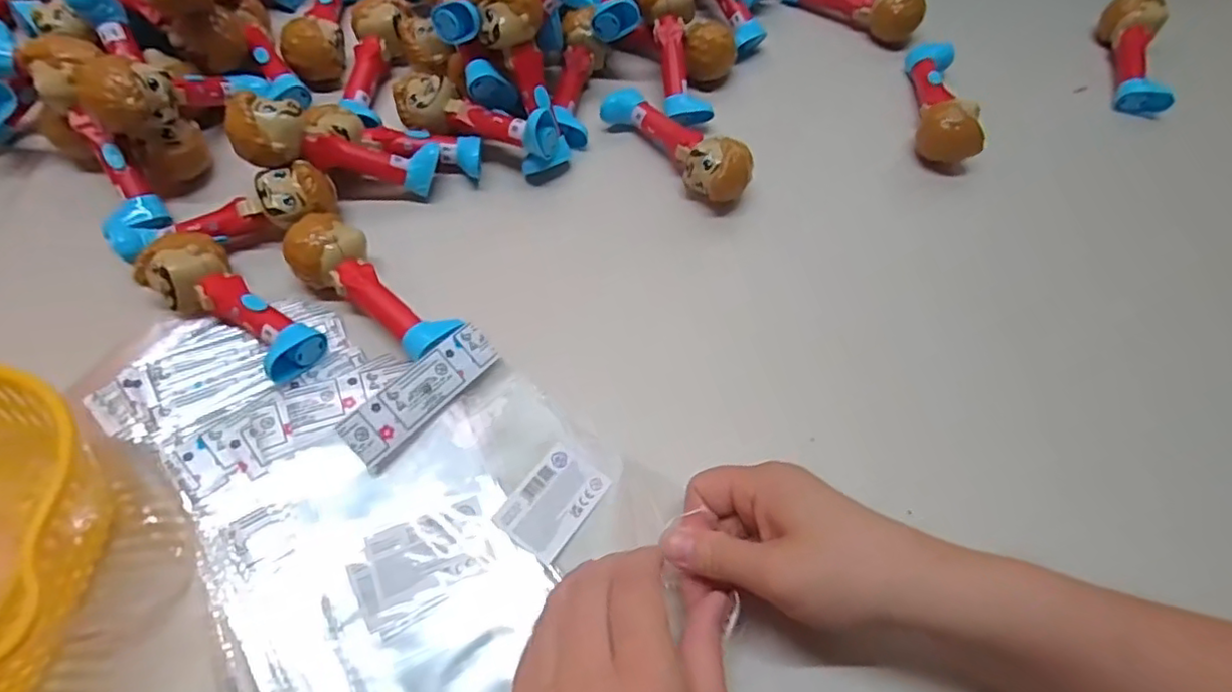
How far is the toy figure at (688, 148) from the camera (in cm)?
45.2
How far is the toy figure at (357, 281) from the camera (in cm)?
37.6
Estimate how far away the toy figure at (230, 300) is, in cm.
36.6
